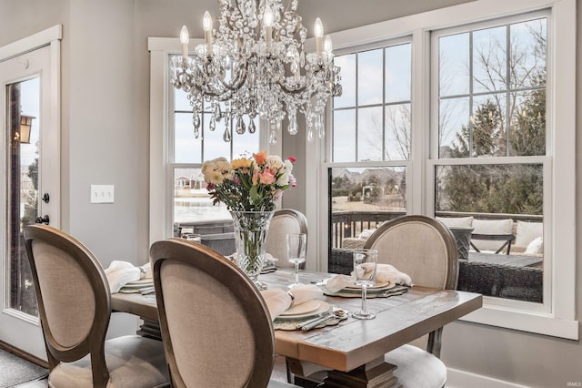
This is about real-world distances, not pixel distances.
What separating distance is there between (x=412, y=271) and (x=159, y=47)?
7.74 feet

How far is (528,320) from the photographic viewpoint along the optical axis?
8.41 feet

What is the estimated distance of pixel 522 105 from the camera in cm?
266

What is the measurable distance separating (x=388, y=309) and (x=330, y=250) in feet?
5.41

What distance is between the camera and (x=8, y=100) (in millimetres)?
3719

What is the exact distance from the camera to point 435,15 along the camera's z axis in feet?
9.43

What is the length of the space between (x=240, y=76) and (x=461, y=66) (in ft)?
4.37

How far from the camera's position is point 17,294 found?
12.1ft

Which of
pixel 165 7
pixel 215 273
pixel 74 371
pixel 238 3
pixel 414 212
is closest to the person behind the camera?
pixel 215 273

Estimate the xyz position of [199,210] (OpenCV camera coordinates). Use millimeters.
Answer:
(-664, 122, 3578)

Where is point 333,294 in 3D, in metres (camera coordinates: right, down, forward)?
(0.17, 0.41, 2.00)

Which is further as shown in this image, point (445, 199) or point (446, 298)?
point (445, 199)

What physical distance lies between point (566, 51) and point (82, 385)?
2644mm

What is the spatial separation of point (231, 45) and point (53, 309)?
1.49m

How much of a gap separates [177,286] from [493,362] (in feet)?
6.76

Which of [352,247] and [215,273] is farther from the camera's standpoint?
[352,247]

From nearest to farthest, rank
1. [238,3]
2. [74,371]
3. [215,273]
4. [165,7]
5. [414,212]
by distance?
1. [215,273]
2. [74,371]
3. [238,3]
4. [414,212]
5. [165,7]

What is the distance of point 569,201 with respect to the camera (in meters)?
2.45

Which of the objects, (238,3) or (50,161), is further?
(50,161)

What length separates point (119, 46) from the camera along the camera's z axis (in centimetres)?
341

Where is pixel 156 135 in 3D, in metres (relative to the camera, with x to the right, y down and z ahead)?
(-0.95, -0.42, 3.50)

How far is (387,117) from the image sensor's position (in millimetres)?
3152

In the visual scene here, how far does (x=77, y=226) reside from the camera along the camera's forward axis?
316 centimetres
